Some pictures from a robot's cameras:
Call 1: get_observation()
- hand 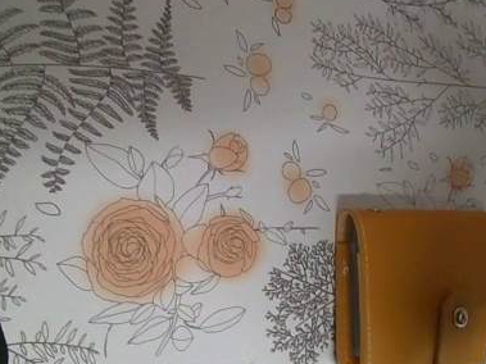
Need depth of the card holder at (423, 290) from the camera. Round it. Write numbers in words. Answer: twenty-three centimetres
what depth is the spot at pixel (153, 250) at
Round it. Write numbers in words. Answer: twenty centimetres
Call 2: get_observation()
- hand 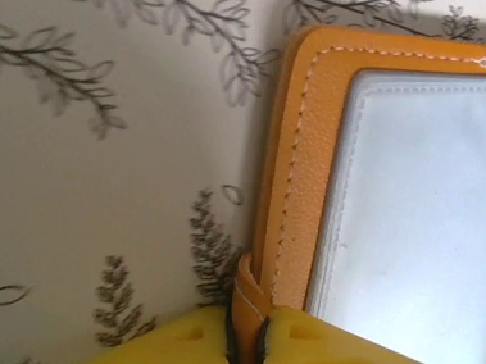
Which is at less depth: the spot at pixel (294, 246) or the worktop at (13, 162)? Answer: the worktop at (13, 162)
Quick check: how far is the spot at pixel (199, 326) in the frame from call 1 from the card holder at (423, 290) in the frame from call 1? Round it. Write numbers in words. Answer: ten centimetres
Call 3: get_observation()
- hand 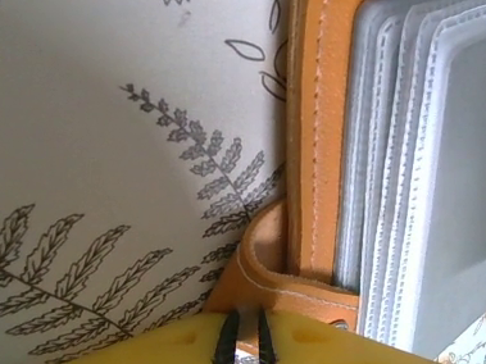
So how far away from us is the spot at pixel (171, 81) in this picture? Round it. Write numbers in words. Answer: seven centimetres
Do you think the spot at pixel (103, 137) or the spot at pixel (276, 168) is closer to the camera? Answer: the spot at pixel (103, 137)
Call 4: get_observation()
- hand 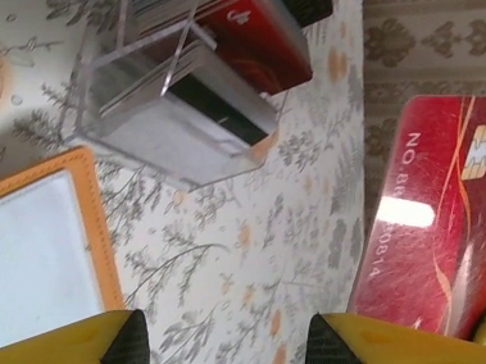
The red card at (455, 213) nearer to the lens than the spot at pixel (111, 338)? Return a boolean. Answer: false
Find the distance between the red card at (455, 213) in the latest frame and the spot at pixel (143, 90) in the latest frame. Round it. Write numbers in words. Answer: thirteen centimetres
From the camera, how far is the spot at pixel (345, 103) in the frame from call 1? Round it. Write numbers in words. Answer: twenty-five centimetres
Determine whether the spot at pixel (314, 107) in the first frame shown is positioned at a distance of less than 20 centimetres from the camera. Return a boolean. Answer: false
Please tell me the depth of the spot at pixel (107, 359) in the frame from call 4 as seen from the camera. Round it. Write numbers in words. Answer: seven centimetres
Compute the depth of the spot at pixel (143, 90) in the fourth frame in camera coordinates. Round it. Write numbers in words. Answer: twenty centimetres
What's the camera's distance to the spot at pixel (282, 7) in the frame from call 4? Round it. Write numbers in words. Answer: twenty-three centimetres
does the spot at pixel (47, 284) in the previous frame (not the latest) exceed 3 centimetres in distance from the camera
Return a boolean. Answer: true
